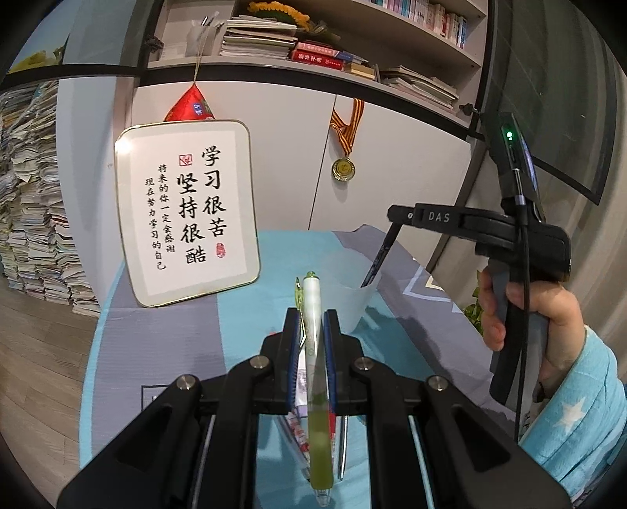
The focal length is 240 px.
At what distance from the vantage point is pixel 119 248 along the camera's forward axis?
0.51 meters

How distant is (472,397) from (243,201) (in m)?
0.42

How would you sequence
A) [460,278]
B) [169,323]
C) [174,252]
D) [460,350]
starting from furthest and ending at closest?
1. [460,278]
2. [460,350]
3. [174,252]
4. [169,323]

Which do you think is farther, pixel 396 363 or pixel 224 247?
pixel 224 247

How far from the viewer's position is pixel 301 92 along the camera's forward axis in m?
0.48

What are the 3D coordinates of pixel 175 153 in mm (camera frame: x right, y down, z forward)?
(-180, -133, 253)

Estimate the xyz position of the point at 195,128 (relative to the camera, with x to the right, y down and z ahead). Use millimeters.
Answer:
(-160, -172, 261)

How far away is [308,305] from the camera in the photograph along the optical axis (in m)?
0.12

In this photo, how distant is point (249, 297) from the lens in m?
0.33

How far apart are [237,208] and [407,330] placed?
1.002 feet

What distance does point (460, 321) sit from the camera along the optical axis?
360mm

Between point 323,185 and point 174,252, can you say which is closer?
point 174,252

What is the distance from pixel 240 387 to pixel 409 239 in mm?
853

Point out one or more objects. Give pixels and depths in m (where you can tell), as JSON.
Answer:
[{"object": "green pen", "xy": [317, 396], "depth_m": 0.100}, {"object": "framed calligraphy sign", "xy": [188, 212], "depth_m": 0.279}, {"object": "blue-grey tablecloth", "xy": [165, 345], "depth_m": 0.230}, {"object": "translucent cup", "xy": [353, 292], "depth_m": 0.245}, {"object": "black pen", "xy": [376, 260]}]

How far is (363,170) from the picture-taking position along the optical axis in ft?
2.10

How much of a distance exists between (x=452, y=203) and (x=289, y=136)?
0.64 metres

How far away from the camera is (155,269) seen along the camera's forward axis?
0.862 feet

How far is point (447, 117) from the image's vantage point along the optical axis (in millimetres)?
594
